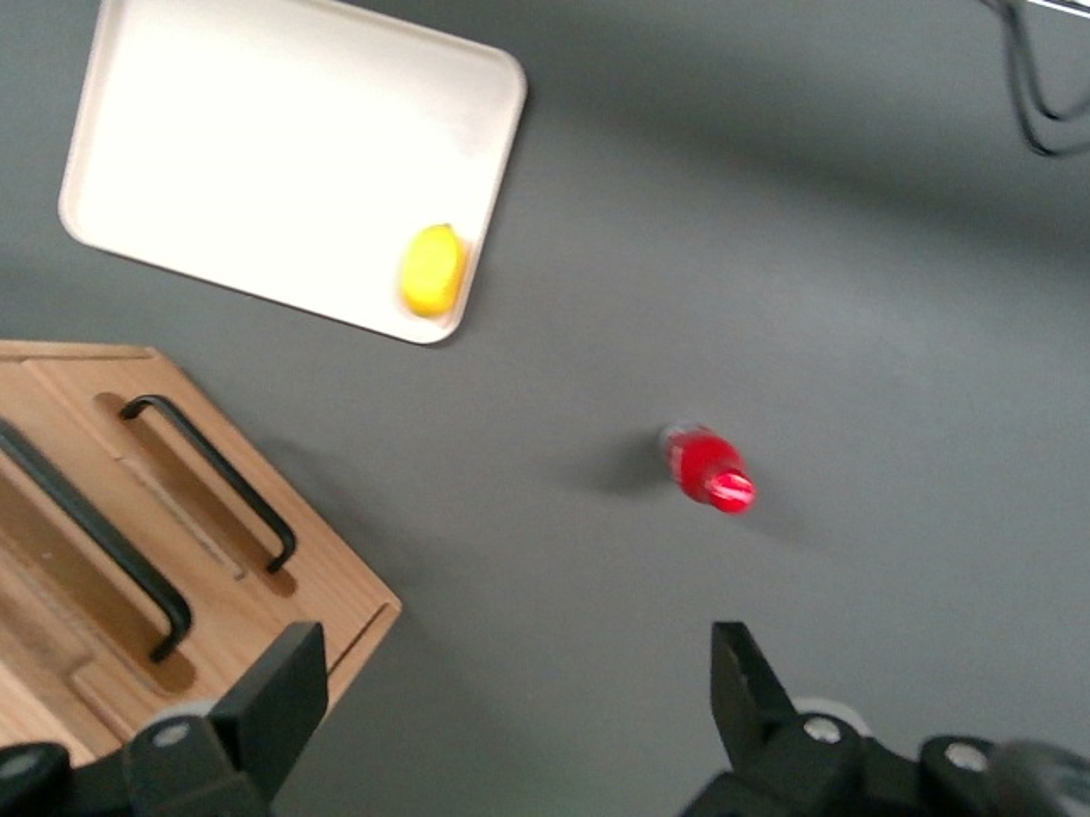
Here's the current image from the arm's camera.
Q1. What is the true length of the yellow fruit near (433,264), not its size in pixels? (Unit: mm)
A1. Roughly 78 mm.

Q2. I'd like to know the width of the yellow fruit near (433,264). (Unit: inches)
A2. 2 in or so.

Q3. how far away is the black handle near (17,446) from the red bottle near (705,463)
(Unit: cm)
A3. Roughly 41 cm in a straight line.

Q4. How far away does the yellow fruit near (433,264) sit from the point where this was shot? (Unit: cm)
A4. Depth: 56 cm.

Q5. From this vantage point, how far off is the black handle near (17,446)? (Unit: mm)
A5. The camera is 345 mm from the black handle near (17,446).

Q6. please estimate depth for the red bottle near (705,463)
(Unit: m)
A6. Somewhere near 0.47 m.

